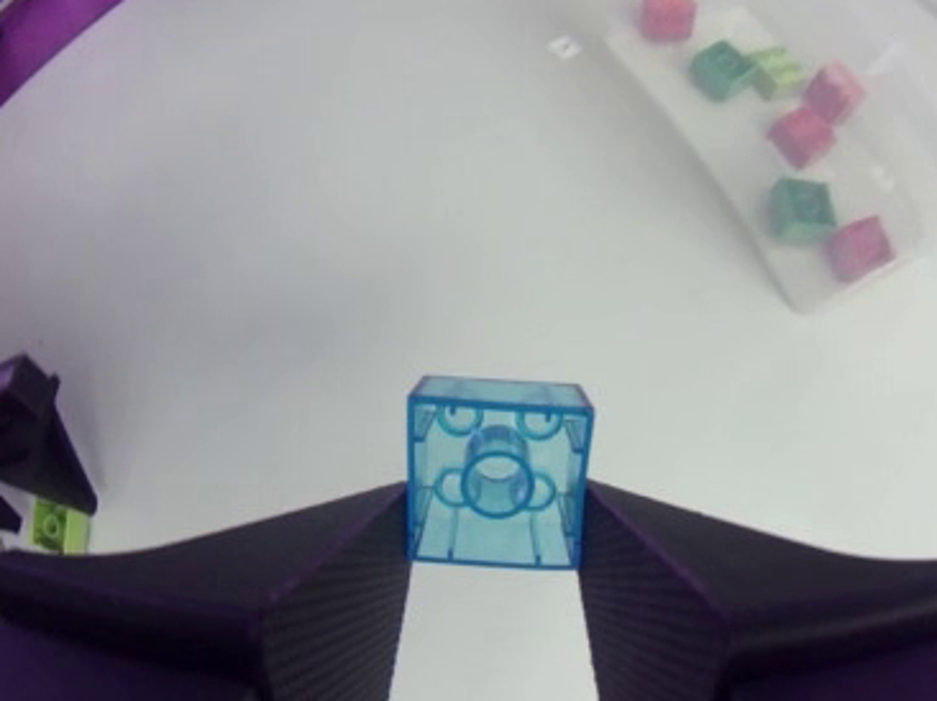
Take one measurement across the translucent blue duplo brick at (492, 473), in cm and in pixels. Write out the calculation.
True size ≈ 3.1 cm
Opposite edges: (409, 468), (588, 479)
Size in pixels = √((588 - 409)² + (479 - 468)²) = 179 px
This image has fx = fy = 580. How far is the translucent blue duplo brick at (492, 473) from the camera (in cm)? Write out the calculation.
Distance = focal length × true size / size in pixels = 580 × 3.1 / 179 = 10.0 cm
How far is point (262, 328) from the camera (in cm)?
29.6
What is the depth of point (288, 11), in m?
0.38
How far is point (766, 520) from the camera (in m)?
0.26
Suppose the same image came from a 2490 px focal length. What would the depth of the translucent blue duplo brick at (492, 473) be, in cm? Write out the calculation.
Distance = focal length × true size / size in pixels = 2490 × 3.1 / 179 = 43.1 cm
